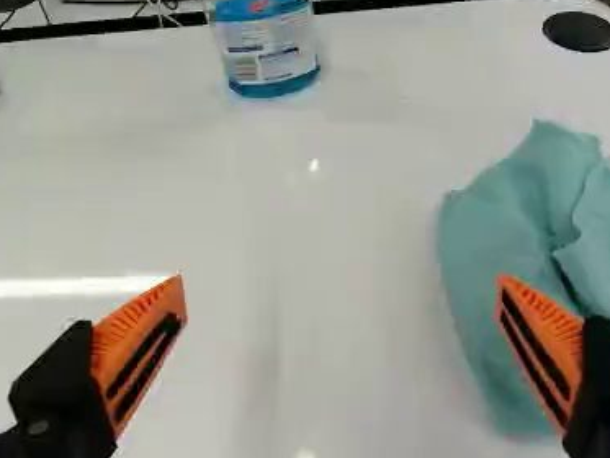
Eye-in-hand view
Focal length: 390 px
The point at x=49, y=426 — depth?
(a) 11.3 cm (b) 4.3 cm (c) 7.0 cm
(a)
The green towel at x=551, y=236 and the round black disc at x=581, y=31: which of them is farther from the lens?
(a) the round black disc (b) the green towel
(a)
is the spray bottle at x=264, y=38 further away than 20 cm from cam
(a) No (b) Yes
(b)
What's the distance to the point at x=251, y=373 from the camera position?
(a) 53.5 cm (b) 27.5 cm
(b)
Give the depth of the point at x=452, y=282 relative to the camera.
(a) 41.0 cm (b) 28.9 cm
(b)
Of the two, the point at x=234, y=79 and the point at x=337, y=409, which one is farther back?
(a) the point at x=234, y=79 (b) the point at x=337, y=409
(a)
Which has the larger depth value, the point at x=285, y=406 or the point at x=31, y=220?
(a) the point at x=31, y=220 (b) the point at x=285, y=406
(a)
